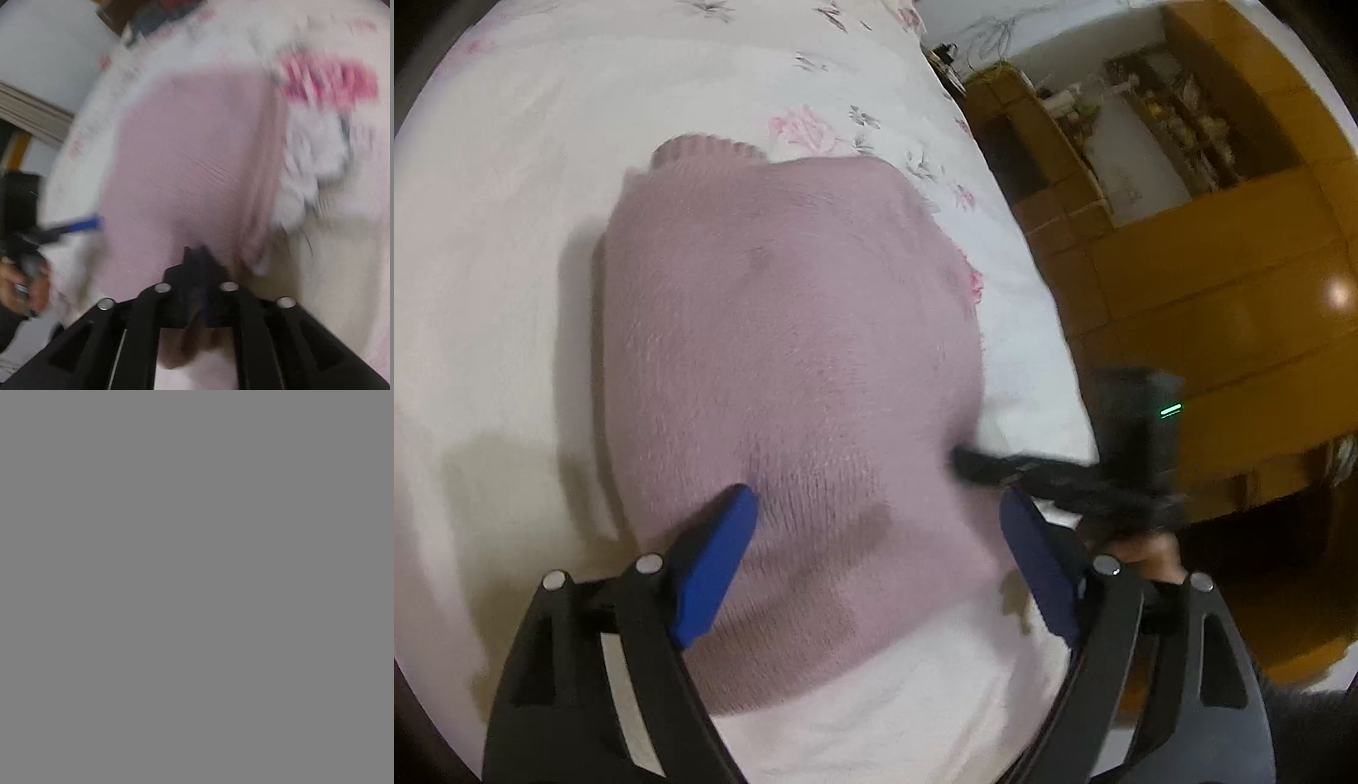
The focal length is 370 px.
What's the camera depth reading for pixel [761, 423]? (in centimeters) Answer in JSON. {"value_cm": 13}
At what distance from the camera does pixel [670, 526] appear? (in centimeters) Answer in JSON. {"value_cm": 10}
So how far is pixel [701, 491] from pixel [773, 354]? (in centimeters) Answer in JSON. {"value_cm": 6}
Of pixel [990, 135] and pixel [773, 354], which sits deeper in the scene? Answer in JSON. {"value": "pixel [990, 135]"}
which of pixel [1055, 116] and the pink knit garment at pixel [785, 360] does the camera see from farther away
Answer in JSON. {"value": "pixel [1055, 116]"}
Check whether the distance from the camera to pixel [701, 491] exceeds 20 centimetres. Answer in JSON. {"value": false}
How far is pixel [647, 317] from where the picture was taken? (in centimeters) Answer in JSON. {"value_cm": 11}
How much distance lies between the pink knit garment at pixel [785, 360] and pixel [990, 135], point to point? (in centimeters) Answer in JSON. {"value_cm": 199}
